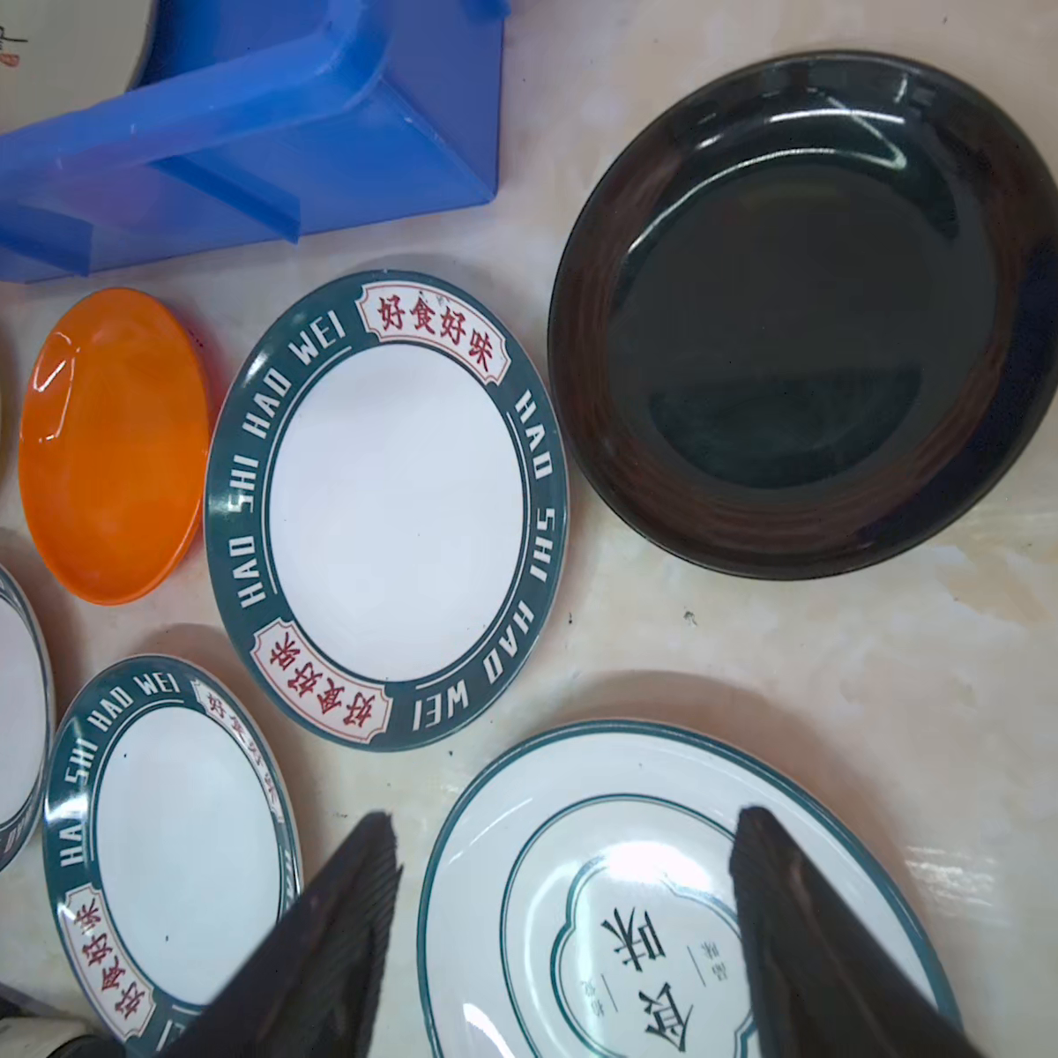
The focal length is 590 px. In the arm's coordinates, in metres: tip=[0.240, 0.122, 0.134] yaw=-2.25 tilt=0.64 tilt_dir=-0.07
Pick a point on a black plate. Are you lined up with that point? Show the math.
Black plate: at (809, 317)
Spot straight below the gripper: (694, 675)
Gap right in the picture ≈ 0.040 m
Gap up in the picture ≈ 0.112 m
Picture right, in the arm's axes = (cos(yaw), sin(yaw)) = (cos(-2.25), sin(-2.25)) = (-0.628, -0.778)
Picture up, in the arm's axes = (-sin(yaw), cos(yaw)) = (0.778, -0.628)
Move = gap right · picture right + gap up · picture up = 0.040 · (-0.628, -0.778) + 0.112 · (0.778, -0.628) = (0.062, -0.101) m
New position = tip + move = (0.240, 0.122) + (0.062, -0.101) = (0.302, 0.021) m
Distance to move = √(0.062² + (-0.101)²) = 0.119 m
Lined up (within 0.02 m)? 0.119 ≥ 0.02, so no
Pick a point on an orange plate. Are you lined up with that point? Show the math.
Orange plate: at (115, 435)
Spot straight below the gripper: (694, 675)
Gap right in the picture ≈ -0.302 m
Gap up in the picture ≈ 0.098 m
Picture right, in the arm's axes = (cos(yaw), sin(yaw)) = (cos(-2.25), sin(-2.25)) = (-0.628, -0.778)
Picture up, in the arm's axes = (-sin(yaw), cos(yaw)) = (0.778, -0.628)
Move = gap right · picture right + gap up · picture up = -0.302 · (-0.628, -0.778) + 0.098 · (0.778, -0.628) = (0.266, 0.173) m
New position = tip + move = (0.240, 0.122) + (0.266, 0.173) = (0.506, 0.295) m
Distance to move = √(0.266² + 0.173²) = 0.317 m
Lined up (within 0.02 m)? 0.317 ≥ 0.02, so no
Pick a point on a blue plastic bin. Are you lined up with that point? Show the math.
Blue plastic bin: at (309, 115)
Spot straight below the gripper: (694, 675)
Gap right in the picture ≈ -0.086 m
Gap up in the picture ≈ 0.154 m
Picture right, in the arm's axes = (cos(yaw), sin(yaw)) = (cos(-2.25), sin(-2.25)) = (-0.628, -0.778)
Picture up, in the arm's axes = (-sin(yaw), cos(yaw)) = (0.778, -0.628)
Move = gap right · picture right + gap up · picture up = -0.086 · (-0.628, -0.778) + 0.154 · (0.778, -0.628) = (0.174, -0.030) m
New position = tip + move = (0.240, 0.122) + (0.174, -0.030) = (0.414, 0.092) m
Distance to move = √(0.174² + (-0.030)²) = 0.177 m
Lined up (within 0.02 m)? 0.177 ≥ 0.02, so no
